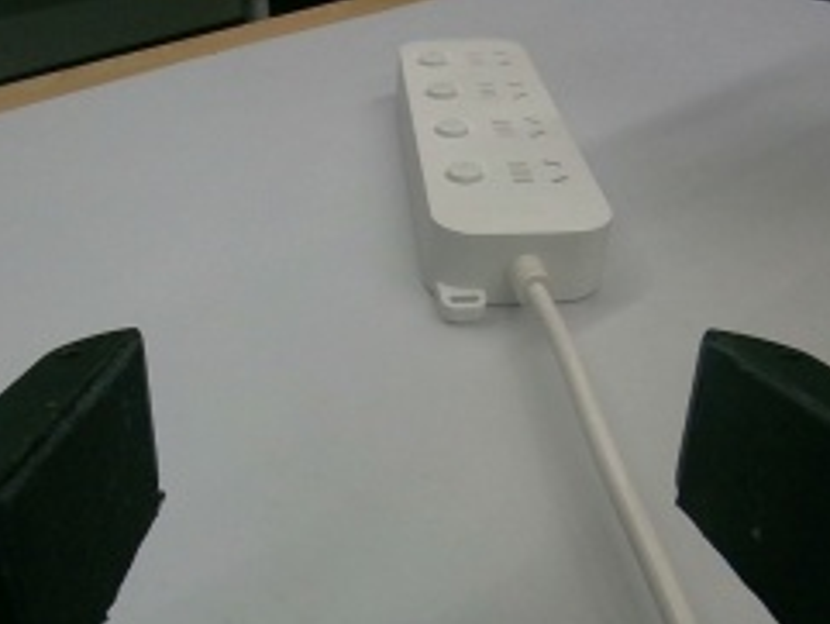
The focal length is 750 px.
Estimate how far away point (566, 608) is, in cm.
19.4
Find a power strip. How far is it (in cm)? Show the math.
Position in the image: (507, 194)
Opposite edges: (413, 184), (583, 162)
Apparent size = √((583 - 413)² + (184 - 162)²) = 171 px
Actual size ≈ 7.1 cm
Depth = focal length · actual size / apparent size = 750 · 7.1 / 171 = 31.1 cm
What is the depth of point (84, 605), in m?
0.085
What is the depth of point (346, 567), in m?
0.205
